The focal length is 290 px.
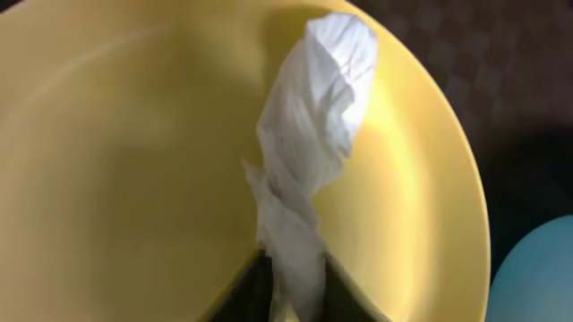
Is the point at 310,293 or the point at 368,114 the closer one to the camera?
the point at 310,293

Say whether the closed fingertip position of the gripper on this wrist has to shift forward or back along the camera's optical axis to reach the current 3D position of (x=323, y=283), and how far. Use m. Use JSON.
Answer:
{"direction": "back", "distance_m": 0.022}

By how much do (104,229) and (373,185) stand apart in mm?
100

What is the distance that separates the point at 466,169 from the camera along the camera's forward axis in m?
0.101

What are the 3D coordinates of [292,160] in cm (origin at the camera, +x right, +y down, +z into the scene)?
(0.1, 0.0, 9.4)

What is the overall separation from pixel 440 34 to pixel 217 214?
12.2 cm

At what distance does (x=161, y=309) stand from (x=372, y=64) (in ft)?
0.369

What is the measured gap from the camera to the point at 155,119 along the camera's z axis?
107mm

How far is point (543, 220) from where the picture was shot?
0.129 meters

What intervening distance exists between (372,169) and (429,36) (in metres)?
0.067

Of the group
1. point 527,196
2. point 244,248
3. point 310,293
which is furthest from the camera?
point 527,196

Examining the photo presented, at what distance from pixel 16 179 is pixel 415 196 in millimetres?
137

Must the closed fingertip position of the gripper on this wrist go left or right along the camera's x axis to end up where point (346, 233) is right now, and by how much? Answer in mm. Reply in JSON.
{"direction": "right", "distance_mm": 23}

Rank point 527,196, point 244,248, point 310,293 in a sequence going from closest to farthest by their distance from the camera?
1. point 310,293
2. point 244,248
3. point 527,196

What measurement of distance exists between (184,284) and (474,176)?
0.109 metres

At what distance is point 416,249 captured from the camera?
0.111 metres

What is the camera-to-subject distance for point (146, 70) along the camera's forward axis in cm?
10.6

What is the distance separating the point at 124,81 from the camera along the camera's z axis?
0.105 metres

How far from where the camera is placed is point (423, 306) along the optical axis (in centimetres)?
10.7

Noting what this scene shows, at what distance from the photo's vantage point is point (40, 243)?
0.321 ft

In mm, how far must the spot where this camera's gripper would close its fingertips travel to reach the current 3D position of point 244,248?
20

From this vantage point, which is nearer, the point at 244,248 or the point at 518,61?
the point at 244,248

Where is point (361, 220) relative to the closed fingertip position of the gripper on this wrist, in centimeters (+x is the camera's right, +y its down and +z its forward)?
(2.9, -1.1, 1.8)

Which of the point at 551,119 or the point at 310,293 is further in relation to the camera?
the point at 551,119

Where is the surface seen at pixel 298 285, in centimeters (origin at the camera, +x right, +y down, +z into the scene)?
(0.3, 3.4, 8.0)

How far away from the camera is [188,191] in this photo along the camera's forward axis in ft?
0.352

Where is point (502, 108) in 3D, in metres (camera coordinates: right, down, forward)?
(0.097, -0.024, 0.130)
